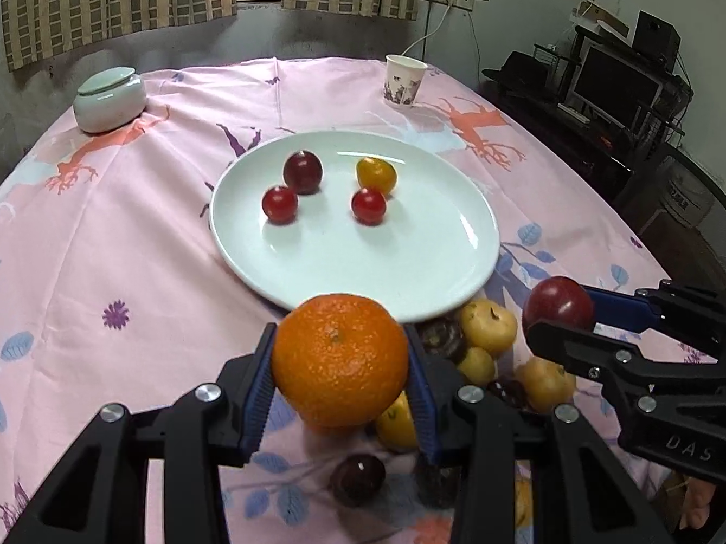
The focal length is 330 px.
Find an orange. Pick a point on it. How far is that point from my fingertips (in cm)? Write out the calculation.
Where the fingertips would meet: pixel (337, 332), depth ≈ 13.1 cm
Orange: pixel (339, 352), depth ≈ 9.3 cm
Ahead = object depth - fingertip depth = 9.3 - 13.1 = -3.8 cm
Right of the fingertips ≈ 0.1 cm
Down from the fingertips ≈ -0.4 cm
Distance = sqrt(ahead^2 + right^2 + down^2) = sqrt((-3.8)^2 + 0.1^2 + (-0.4)^2) = 3.8 cm
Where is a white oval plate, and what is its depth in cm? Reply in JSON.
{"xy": [430, 254], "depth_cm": 28.6}
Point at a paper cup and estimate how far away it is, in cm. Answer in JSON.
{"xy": [406, 73], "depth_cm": 48.6}
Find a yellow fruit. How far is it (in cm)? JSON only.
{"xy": [490, 328], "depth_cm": 21.0}
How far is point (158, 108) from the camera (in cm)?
47.9
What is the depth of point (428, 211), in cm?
32.8
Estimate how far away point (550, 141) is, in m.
0.968
